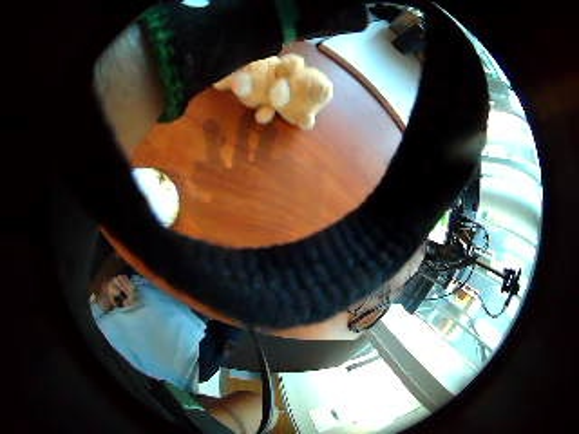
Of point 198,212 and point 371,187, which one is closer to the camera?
point 198,212

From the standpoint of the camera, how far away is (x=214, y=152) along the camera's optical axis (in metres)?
0.168

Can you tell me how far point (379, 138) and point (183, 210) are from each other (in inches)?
14.92

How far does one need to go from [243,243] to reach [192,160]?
0.149 meters

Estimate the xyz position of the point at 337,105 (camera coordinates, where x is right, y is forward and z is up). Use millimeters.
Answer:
(77, 198, 183)

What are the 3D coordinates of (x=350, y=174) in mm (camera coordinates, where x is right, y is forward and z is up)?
(101, 231, 62)

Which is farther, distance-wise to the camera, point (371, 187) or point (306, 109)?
point (371, 187)

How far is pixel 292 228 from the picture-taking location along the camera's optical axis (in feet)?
0.738

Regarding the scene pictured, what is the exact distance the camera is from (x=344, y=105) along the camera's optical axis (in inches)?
7.92

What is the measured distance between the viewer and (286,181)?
0.205 m

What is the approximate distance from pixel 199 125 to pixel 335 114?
8.59 inches

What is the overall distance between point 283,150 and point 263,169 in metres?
0.040

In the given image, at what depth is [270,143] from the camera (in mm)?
187

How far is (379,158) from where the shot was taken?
0.242 m

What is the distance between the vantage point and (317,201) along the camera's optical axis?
226 mm

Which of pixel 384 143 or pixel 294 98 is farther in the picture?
pixel 384 143

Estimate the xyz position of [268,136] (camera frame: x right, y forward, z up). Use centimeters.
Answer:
(-3.7, 18.3, 10.6)

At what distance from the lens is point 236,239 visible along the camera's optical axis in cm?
20.4

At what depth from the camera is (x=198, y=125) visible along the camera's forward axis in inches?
5.95

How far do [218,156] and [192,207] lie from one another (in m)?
0.084

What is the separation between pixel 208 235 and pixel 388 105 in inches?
17.13
